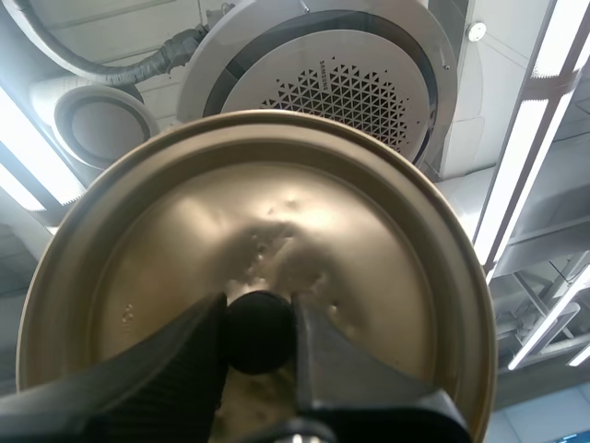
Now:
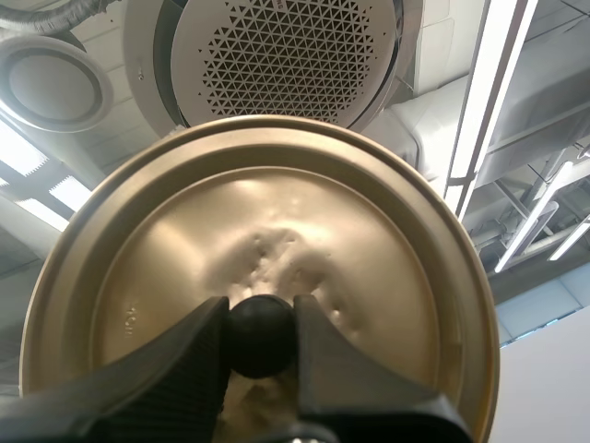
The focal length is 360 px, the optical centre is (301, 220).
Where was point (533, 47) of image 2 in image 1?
[559, 150]
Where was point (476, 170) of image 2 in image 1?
[495, 259]
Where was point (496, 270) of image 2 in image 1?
[509, 367]
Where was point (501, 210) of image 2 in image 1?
[518, 304]
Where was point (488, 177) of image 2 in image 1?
[506, 268]
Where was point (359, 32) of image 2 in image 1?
[394, 118]
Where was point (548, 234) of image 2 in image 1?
[568, 337]
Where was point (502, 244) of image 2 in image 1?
[518, 339]
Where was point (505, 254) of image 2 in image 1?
[520, 351]
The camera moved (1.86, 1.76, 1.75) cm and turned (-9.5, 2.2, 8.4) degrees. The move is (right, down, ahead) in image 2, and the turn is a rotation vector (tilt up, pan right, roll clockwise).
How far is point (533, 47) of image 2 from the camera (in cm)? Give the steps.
In image 1: (559, 150)
Lens distortion: small
Without the rotation = (559, 150) rotated by (9.5, -2.2, -8.4) degrees = (535, 50)
Shift in y = 50 − 47 = 3 px, too small to triangulate
Estimated depth ≈ 216.7 cm
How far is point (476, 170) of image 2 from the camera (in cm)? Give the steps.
In image 1: (495, 259)
Lens distortion: small
Without the rotation = (495, 259) rotated by (9.5, -2.2, -8.4) degrees = (477, 172)
Shift in y = 172 − 170 = 2 px, too small to triangulate
Estimated depth ≈ 218.6 cm
